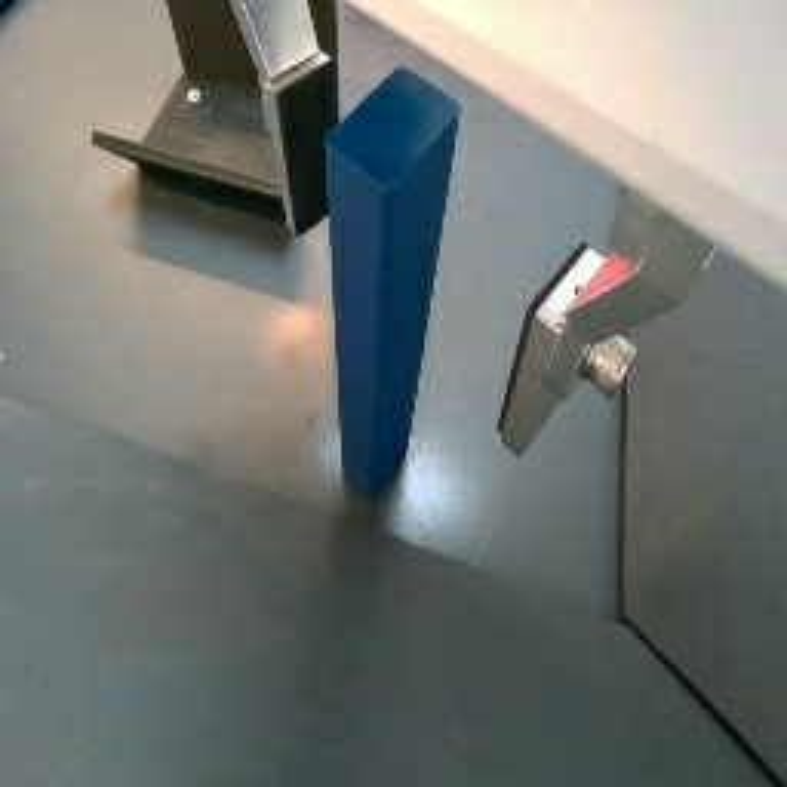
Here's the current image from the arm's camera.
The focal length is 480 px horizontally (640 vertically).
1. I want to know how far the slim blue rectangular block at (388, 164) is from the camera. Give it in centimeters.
Close to 11.4 centimeters.
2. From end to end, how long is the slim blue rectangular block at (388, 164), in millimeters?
143 millimeters or so.
